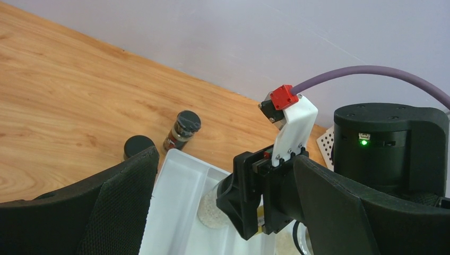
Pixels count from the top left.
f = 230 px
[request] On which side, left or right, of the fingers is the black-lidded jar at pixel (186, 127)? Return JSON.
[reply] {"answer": "left"}
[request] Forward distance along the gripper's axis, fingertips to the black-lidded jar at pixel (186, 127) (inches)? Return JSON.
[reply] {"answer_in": 6.0}
